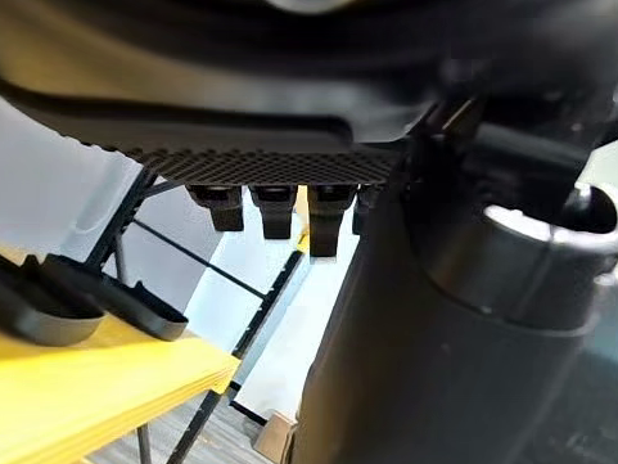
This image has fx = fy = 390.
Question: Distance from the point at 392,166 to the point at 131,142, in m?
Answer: 0.045 metres.

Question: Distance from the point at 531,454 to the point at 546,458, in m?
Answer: 0.003 metres.

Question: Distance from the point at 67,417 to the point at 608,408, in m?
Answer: 0.390 metres.

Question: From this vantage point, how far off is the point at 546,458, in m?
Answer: 0.064 metres.

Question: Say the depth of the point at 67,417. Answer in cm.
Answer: 32.4 centimetres.

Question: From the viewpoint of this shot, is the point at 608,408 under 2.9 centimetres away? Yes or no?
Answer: No.

